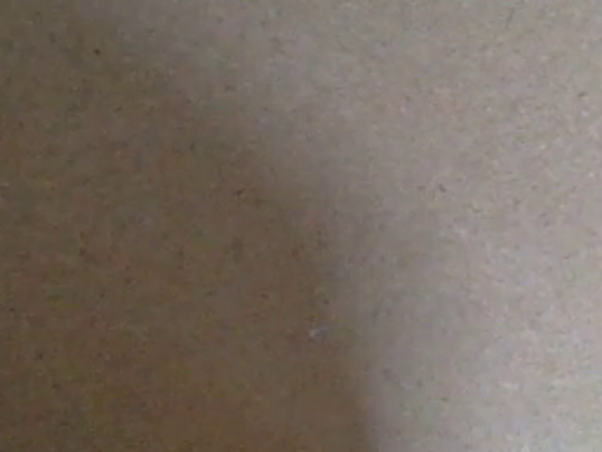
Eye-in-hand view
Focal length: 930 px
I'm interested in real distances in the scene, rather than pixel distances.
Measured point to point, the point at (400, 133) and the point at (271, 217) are 1.4 cm apart.
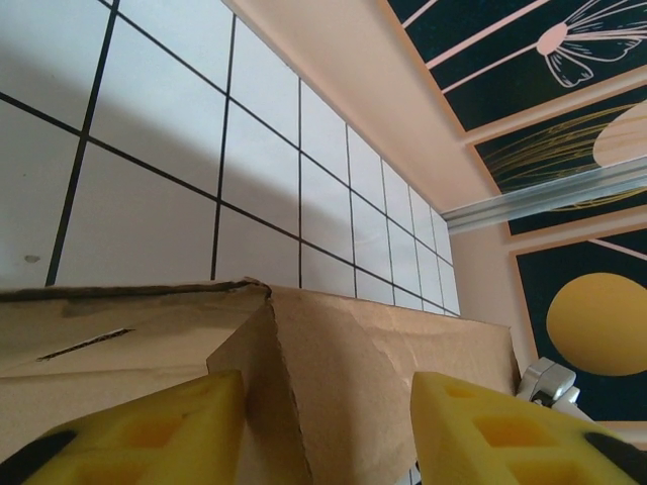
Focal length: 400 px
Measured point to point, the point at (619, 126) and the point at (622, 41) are 19.3 cm apart.
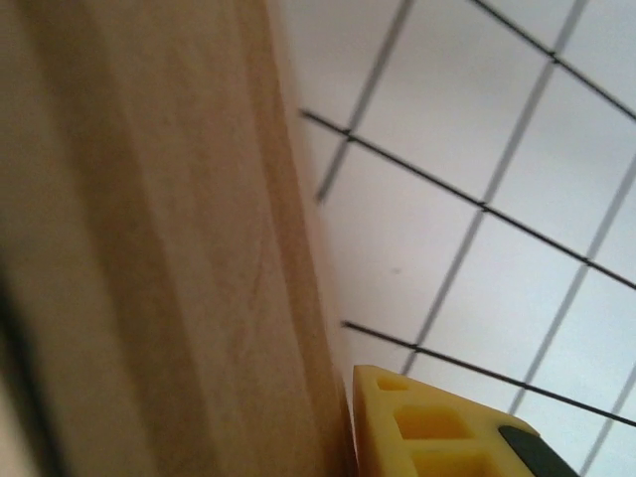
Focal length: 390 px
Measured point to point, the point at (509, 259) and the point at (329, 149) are 14.3 cm apart.
